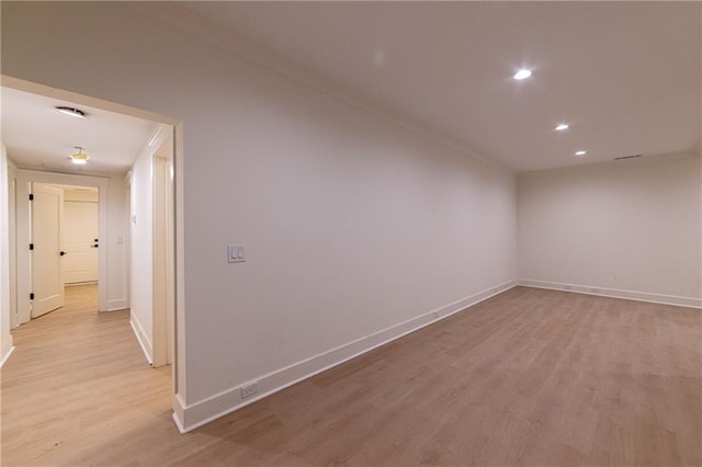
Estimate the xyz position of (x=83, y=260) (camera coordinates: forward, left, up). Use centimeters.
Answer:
(761, 726, -73)

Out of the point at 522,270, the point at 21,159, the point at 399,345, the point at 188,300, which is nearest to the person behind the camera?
the point at 188,300

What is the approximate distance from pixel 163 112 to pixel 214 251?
96cm

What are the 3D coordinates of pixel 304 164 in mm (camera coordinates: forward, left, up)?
(2525, 421, 619)

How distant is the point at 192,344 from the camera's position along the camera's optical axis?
6.29 feet

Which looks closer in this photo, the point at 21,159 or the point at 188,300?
the point at 188,300

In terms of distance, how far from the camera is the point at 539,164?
6047 millimetres

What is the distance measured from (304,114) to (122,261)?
5.01 m

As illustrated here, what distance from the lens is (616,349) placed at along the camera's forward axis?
324 centimetres

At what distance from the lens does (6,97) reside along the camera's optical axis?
2211mm

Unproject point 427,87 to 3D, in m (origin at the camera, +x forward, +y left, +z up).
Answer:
(2.77, -0.75, 1.45)

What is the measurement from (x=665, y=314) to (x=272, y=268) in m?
6.36

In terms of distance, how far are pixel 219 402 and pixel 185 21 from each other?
2626mm

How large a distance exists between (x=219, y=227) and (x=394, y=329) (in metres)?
2.40

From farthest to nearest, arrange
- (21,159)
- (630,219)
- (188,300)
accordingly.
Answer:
(630,219) > (21,159) > (188,300)

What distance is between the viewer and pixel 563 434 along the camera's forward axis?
1.87m

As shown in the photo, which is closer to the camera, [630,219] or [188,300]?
[188,300]

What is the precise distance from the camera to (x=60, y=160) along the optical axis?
412 centimetres

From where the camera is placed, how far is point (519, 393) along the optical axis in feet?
7.73

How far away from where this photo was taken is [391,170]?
3398 mm

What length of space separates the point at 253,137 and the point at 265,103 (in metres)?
0.32

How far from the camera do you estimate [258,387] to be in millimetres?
2227

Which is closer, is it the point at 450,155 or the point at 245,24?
the point at 245,24
